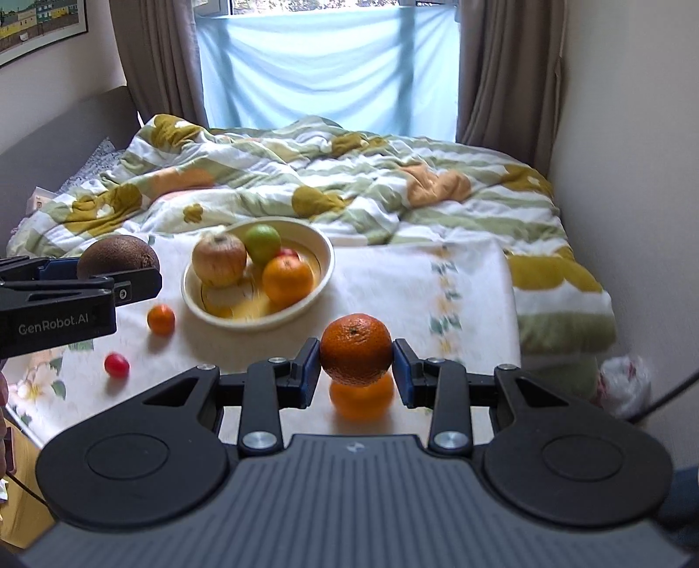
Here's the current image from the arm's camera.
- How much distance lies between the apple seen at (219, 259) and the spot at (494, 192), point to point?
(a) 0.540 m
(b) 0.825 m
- b
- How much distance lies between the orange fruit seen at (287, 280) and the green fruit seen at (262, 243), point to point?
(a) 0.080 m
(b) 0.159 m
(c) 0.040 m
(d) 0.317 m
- a
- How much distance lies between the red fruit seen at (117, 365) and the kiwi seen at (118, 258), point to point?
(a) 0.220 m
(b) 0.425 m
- a
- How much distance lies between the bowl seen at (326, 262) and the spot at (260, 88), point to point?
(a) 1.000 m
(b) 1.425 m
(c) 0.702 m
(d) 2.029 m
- b
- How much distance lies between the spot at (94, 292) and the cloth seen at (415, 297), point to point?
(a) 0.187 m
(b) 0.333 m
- b
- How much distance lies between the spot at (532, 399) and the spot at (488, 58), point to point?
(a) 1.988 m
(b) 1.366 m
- b
